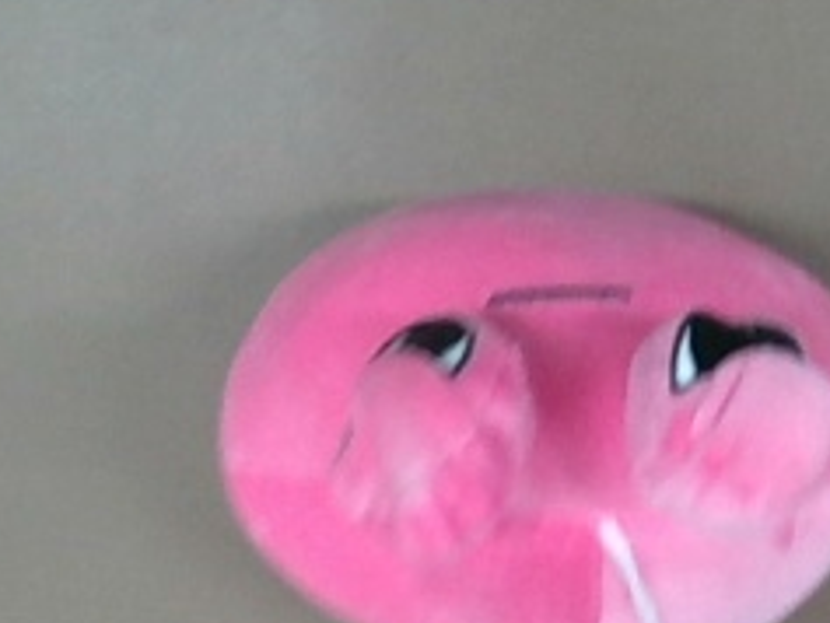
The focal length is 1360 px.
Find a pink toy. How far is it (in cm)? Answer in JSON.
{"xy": [555, 439], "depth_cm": 31.1}
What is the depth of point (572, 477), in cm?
31.3
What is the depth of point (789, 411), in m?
0.275
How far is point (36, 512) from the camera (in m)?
0.475
